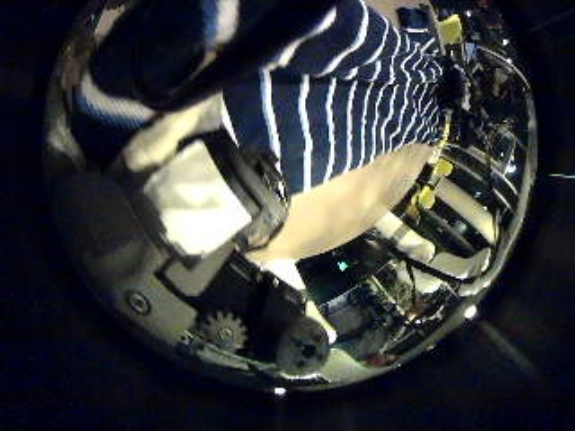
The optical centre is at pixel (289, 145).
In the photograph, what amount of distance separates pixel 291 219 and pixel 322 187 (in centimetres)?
6.9

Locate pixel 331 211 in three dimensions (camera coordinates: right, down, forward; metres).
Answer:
(0.074, 0.116, 0.221)

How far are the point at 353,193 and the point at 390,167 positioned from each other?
115mm

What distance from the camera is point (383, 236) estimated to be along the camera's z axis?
16.29 inches

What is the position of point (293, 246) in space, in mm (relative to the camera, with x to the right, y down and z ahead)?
(8, 204, 233)

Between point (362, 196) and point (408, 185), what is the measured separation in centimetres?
32.2

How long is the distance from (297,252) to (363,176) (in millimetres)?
217

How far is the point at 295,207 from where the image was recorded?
182 mm

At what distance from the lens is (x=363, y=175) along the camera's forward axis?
0.705 feet

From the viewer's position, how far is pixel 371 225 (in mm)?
364

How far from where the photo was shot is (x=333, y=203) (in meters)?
0.21

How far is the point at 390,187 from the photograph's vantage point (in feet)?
0.97

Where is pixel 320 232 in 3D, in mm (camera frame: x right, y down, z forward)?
(63, 178, 244)

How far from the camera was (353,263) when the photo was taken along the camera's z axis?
0.36 metres

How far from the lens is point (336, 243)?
0.31 m

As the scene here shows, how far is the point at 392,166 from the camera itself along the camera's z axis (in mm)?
252
